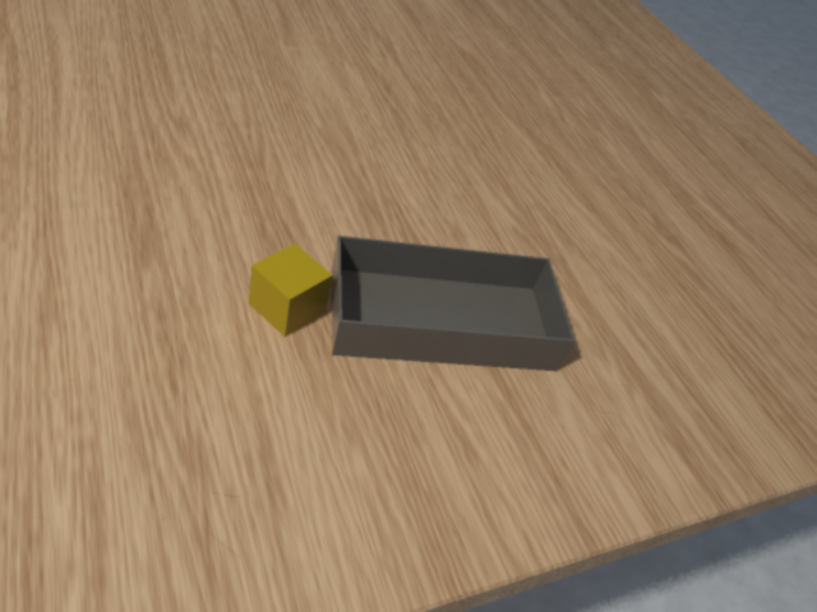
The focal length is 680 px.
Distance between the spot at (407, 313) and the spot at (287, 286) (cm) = 10.0
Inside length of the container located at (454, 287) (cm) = 16.3
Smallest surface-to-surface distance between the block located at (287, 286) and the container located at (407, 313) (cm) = 0.4
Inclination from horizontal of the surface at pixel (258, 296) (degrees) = 90
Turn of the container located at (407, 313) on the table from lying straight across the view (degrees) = 5
